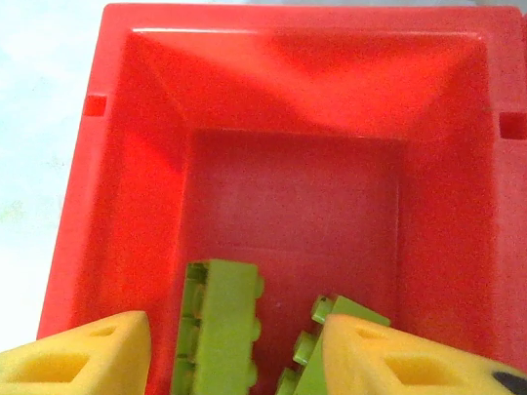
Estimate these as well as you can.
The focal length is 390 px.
[request] To get my fingers lined up with the lime-green studded plastic brick near (214, 376), which way and how far do I move sideways, in centimeters?
[reply] Left by 0.6 cm.
[request] How far in the gripper's pointing direction does the lime-green studded plastic brick near (214, 376) lie beyond the fingertips, in centimeters?
[reply] About 1.0 cm.
